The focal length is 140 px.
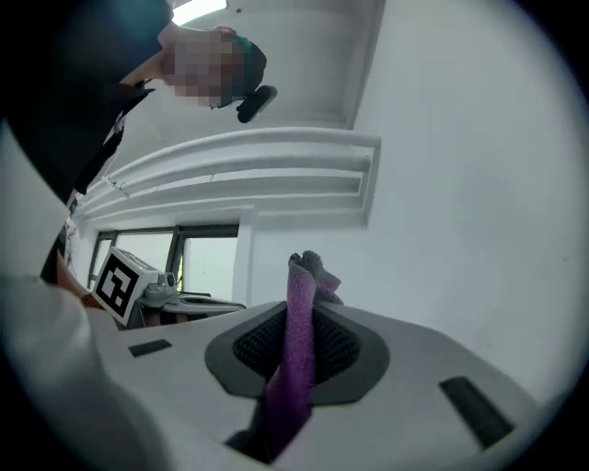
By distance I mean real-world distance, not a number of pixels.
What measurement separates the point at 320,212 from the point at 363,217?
0.342 m

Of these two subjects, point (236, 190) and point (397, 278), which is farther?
point (236, 190)

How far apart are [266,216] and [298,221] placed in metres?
0.252

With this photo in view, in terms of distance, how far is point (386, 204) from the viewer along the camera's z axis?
74.6 cm

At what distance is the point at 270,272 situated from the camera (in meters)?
0.923

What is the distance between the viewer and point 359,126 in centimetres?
91.9

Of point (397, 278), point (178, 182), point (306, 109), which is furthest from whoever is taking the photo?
point (306, 109)

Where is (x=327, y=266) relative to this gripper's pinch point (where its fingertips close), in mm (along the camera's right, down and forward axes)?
(201, 167, 823)

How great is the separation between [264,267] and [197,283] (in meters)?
0.813

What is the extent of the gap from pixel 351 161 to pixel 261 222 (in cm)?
79.2

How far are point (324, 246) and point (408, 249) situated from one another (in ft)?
1.739

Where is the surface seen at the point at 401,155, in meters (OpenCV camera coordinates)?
(0.523, -0.405, 0.555)

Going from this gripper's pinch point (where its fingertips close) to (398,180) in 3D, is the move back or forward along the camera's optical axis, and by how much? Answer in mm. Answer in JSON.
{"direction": "forward", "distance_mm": 508}

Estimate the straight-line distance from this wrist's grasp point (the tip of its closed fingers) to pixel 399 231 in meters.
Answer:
0.766

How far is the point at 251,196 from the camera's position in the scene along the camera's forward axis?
109.7 cm

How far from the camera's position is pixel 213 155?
840 mm

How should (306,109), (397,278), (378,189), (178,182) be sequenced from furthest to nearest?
(306,109), (178,182), (378,189), (397,278)

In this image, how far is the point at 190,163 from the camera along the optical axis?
824 millimetres

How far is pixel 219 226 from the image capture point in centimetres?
124.7

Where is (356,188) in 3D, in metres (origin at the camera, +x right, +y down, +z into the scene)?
(0.494, -0.396, 1.107)

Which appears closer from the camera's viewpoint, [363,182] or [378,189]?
[378,189]

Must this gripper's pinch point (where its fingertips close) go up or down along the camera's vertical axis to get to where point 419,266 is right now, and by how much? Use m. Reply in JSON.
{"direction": "down", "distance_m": 0.091}

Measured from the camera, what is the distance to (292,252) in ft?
3.161

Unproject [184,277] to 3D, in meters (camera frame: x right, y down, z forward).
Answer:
(-1.228, 0.463, 1.212)

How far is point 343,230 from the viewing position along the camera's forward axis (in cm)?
100.9

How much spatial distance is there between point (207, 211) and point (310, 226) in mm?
856

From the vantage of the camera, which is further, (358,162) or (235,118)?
(235,118)
